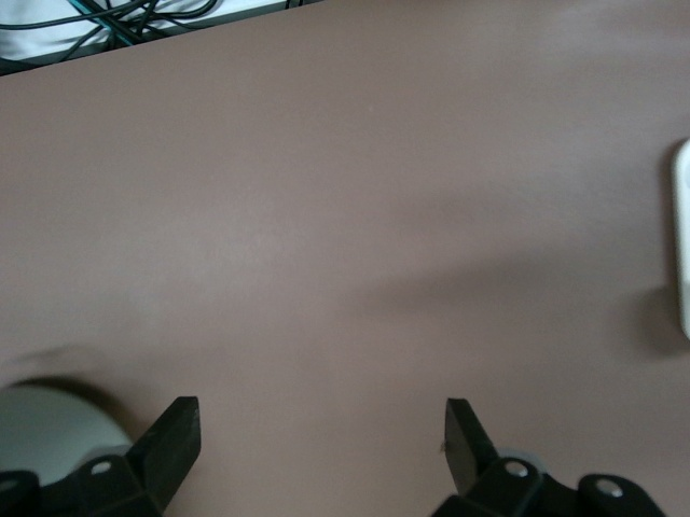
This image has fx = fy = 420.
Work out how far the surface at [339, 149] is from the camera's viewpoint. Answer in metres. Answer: 0.426m
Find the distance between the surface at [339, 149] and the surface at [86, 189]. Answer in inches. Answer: 10.6in
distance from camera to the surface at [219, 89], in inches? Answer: 16.8in
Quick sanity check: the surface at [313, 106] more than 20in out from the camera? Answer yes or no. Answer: No
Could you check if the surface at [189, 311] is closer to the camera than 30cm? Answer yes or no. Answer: No
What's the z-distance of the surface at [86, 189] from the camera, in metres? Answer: 0.436m
